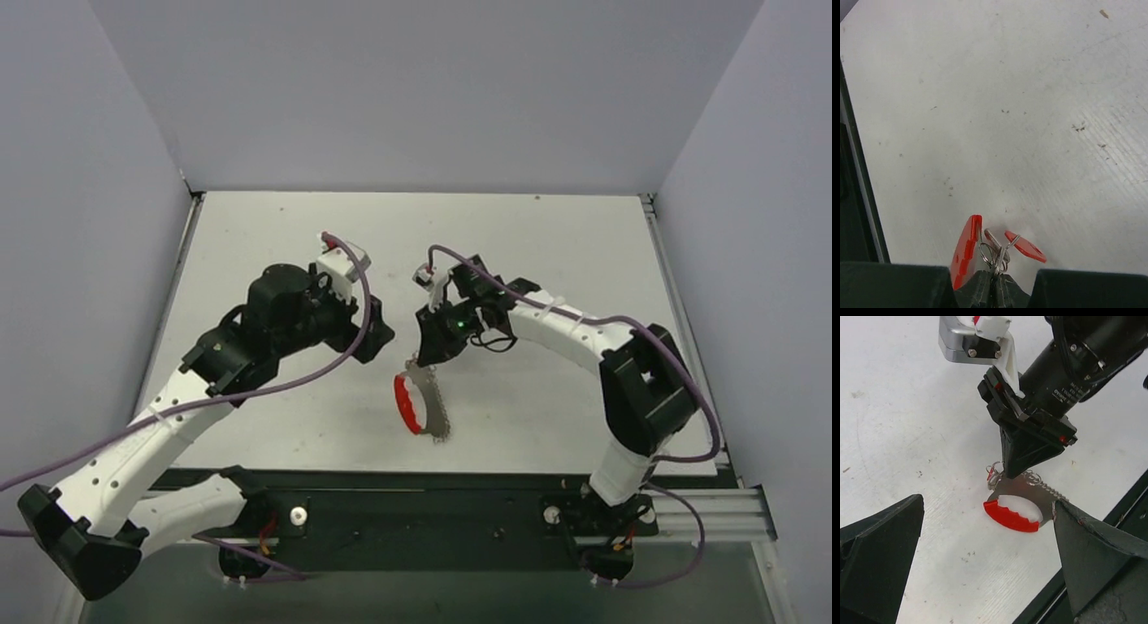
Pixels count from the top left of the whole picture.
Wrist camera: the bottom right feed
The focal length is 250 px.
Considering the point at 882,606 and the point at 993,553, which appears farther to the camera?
the point at 993,553

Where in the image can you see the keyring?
(1013,514)

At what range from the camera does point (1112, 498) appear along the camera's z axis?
0.442 meters

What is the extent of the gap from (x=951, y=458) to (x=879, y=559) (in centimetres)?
33.0

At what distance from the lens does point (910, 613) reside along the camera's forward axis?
35.7cm

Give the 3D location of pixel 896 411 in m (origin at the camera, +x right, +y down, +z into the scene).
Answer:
(-0.164, -0.098, 0.425)

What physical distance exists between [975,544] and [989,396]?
239 millimetres

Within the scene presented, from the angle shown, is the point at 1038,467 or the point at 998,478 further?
the point at 1038,467

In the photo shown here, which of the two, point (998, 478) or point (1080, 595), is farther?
point (998, 478)

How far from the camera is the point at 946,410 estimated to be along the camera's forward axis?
43.8 centimetres

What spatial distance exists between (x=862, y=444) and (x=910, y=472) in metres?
0.090

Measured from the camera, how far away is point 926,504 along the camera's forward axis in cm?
39.6

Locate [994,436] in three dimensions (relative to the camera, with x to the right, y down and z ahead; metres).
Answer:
(0.001, -0.057, 0.438)

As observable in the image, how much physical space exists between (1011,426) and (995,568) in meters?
0.243

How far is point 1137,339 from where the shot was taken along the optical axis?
19.3 cm

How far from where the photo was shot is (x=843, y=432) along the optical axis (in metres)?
0.405

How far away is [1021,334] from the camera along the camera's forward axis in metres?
0.498

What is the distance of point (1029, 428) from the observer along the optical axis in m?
0.237
